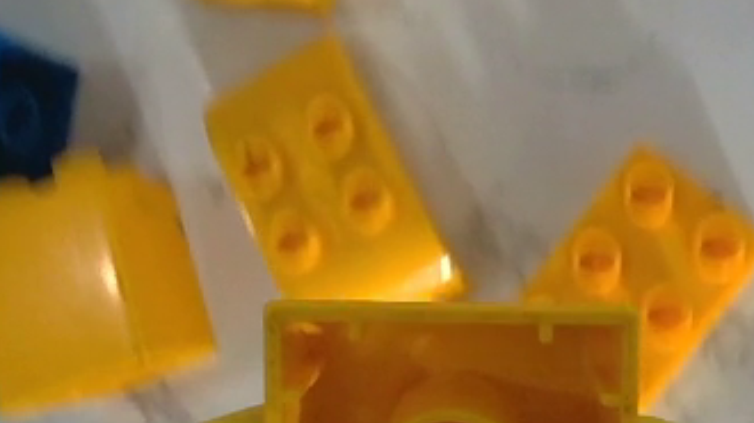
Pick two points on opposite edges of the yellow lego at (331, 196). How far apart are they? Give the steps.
Actual span: about 3.1 cm
Endpoints: (254, 237), (398, 162)
Span in pixels = sqrt((398 - 254)^2 + (237 - 162)^2) = 162 px
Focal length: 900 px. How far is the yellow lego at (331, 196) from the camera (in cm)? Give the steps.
Distance = focal length * actual span / span in pixels = 900 * 3.1 / 162 = 17.2 cm
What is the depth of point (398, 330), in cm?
8.6
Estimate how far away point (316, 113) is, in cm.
17.5
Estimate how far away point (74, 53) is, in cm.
21.0
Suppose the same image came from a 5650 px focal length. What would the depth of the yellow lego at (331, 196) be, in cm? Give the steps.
Distance = focal length * actual span / span in pixels = 5650 * 3.1 / 162 = 108.1 cm
